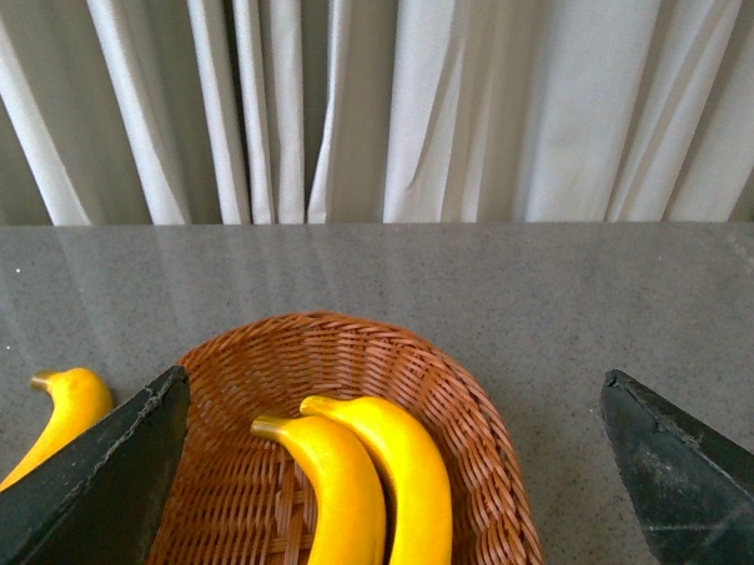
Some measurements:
To be in line with the banana basket at [242, 503], the fingertips should slide 80 mm to the left.
Counting only the direction the gripper points, the banana basket at [242, 503] is ahead of the jaw tips by 125 mm.
